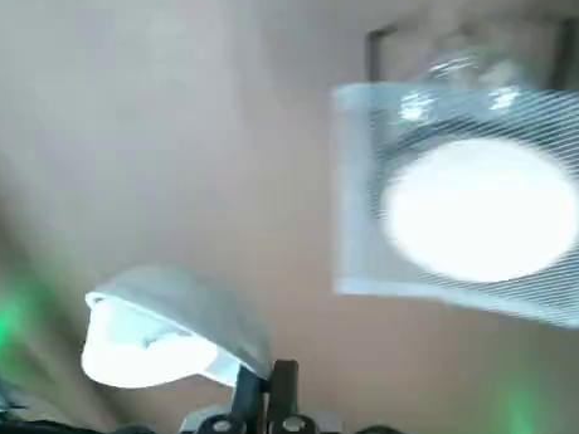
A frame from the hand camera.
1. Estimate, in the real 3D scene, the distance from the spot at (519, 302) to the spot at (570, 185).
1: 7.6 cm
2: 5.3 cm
1
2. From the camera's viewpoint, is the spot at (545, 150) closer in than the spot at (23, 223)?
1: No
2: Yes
2
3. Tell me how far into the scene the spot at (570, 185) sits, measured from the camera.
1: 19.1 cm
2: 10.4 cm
1
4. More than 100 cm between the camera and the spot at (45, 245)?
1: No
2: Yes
1
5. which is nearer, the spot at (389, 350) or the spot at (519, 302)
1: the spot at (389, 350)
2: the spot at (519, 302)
2
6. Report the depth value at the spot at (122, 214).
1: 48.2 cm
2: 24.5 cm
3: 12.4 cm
1
